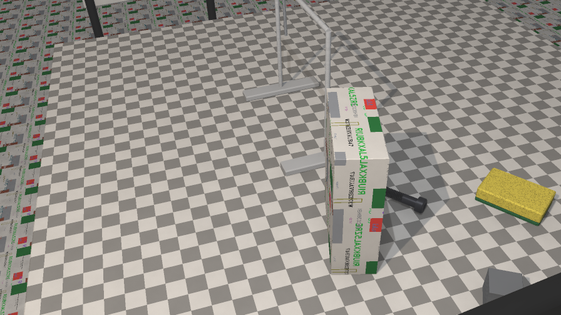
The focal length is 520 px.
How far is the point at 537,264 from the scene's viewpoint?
72.4 centimetres

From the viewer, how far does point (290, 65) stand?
1194 mm

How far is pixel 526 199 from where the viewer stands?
31.04 inches

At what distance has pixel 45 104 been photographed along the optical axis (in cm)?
243.4

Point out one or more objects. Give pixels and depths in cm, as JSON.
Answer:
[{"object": "sponge", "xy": [515, 196], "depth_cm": 79.4}, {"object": "bolt", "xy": [407, 199], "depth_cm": 80.9}, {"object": "box", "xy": [354, 179], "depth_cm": 61.5}]

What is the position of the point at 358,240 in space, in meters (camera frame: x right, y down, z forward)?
(0.101, 0.109, 0.680)

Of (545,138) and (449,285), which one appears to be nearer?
(449,285)

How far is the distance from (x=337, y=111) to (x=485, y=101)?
1.661ft

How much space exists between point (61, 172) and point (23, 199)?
1.146m

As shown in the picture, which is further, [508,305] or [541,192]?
[541,192]

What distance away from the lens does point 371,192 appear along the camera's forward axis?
0.627 m

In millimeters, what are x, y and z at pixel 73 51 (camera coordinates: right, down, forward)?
(-512, -263, 1296)

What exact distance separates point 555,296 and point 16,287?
1.512 metres

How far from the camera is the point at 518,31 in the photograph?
4.205ft

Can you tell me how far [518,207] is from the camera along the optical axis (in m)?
0.783

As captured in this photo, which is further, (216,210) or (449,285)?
(216,210)

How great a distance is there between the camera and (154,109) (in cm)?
107.5

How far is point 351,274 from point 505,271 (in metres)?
0.197
